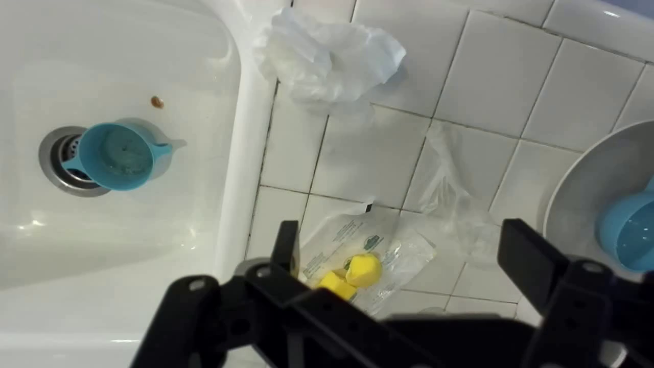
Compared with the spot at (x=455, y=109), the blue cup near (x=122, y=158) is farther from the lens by 13.5 cm.
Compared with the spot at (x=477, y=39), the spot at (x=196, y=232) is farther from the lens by 22.9 cm.
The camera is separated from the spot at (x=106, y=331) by 45.7 cm.
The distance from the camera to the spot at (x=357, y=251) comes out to 44.9 cm.
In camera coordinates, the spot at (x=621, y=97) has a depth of 42.2 cm.
